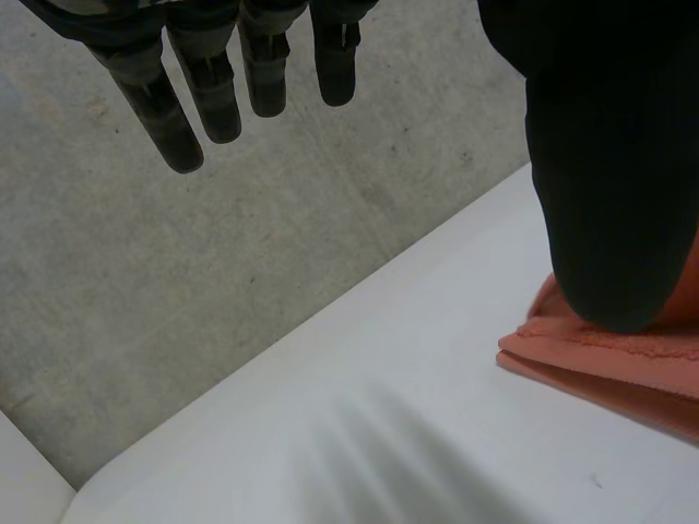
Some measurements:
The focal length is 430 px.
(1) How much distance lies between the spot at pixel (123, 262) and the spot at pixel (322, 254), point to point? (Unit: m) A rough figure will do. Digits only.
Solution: 0.28
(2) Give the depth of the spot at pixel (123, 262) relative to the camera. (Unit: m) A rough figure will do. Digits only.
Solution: 0.59
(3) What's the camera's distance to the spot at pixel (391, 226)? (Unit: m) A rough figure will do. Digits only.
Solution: 0.71
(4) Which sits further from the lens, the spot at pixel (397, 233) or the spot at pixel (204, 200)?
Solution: spot at pixel (397, 233)
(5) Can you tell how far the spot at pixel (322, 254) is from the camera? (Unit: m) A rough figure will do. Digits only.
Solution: 0.68
